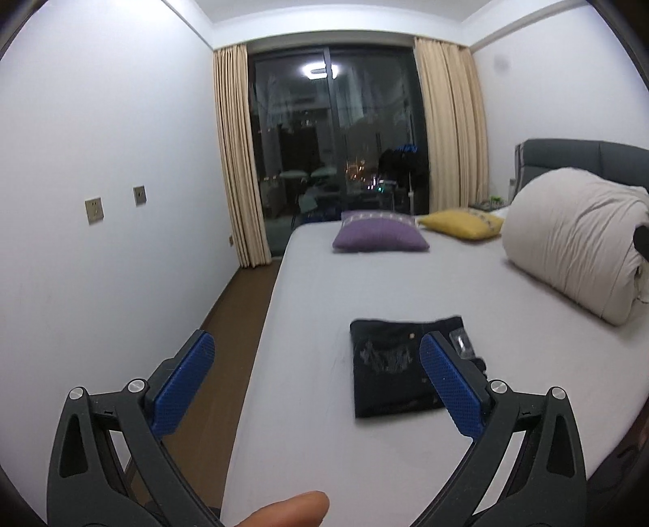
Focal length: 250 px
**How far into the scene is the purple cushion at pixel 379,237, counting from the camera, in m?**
Somewhere near 1.16 meters.

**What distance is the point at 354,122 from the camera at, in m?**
The point at 354,122 sits about 2.91 meters away.

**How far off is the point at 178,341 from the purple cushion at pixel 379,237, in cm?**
Around 137 centimeters, point to point.

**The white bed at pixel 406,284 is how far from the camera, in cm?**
Maybe 86 centimeters.

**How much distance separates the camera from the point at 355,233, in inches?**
47 inches.

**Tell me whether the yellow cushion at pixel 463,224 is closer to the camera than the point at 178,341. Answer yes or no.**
Yes

